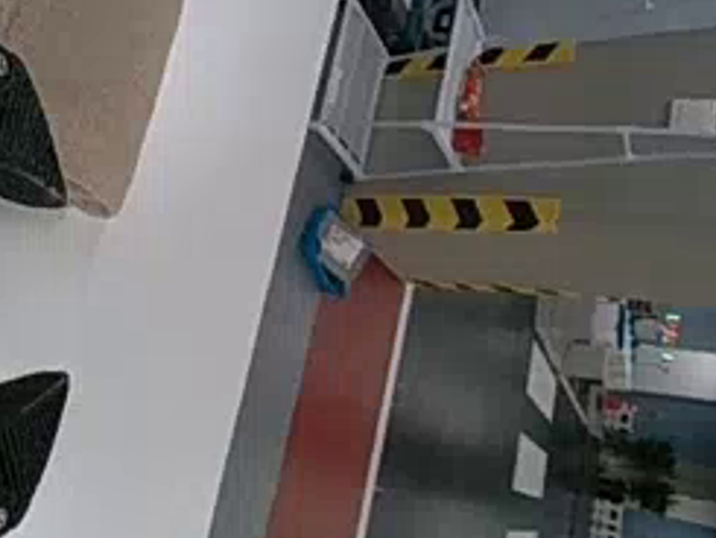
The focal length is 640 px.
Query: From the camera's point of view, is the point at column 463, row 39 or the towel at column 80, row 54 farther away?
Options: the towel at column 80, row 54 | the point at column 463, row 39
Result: the point at column 463, row 39
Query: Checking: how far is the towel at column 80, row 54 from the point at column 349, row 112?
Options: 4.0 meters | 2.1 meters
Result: 2.1 meters
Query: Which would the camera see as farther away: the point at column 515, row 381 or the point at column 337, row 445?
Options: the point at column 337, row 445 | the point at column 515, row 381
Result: the point at column 515, row 381
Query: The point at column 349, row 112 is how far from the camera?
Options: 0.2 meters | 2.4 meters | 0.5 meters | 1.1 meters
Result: 2.4 meters
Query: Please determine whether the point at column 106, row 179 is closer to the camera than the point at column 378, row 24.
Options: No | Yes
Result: Yes
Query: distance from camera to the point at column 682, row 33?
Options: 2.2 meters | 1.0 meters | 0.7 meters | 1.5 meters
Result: 2.2 meters
